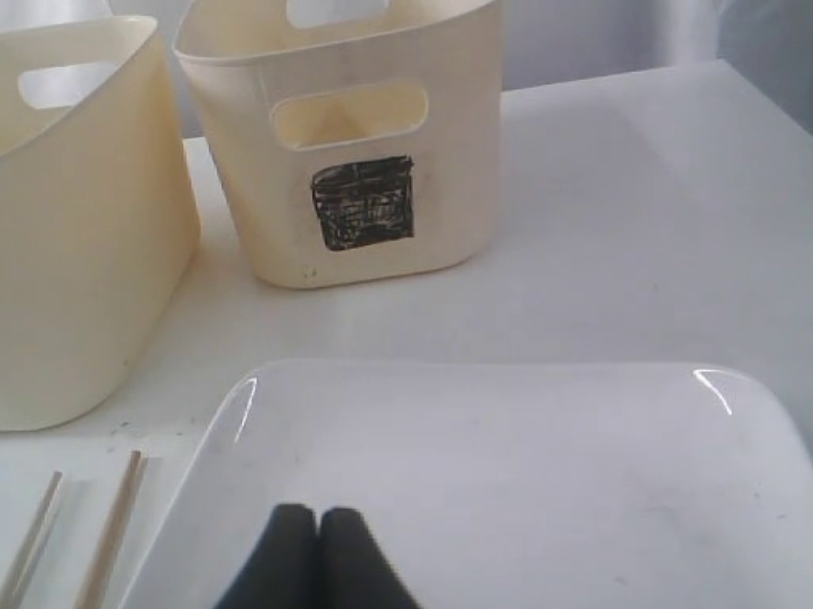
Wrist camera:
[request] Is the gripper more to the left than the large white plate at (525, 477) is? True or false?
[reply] True.
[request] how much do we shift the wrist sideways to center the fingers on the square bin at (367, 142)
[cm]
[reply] 3.1 centimetres right.
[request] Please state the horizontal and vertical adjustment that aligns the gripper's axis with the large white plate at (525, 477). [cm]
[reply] 9.0 centimetres right; 9.2 centimetres down.
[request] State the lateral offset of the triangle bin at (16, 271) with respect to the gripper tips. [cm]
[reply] 13.1 centimetres left.
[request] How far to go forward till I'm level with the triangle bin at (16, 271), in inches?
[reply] ~9.7 inches.
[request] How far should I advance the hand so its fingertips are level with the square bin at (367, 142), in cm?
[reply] ~31.3 centimetres.
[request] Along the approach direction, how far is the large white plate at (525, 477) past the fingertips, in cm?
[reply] ~18.4 centimetres.
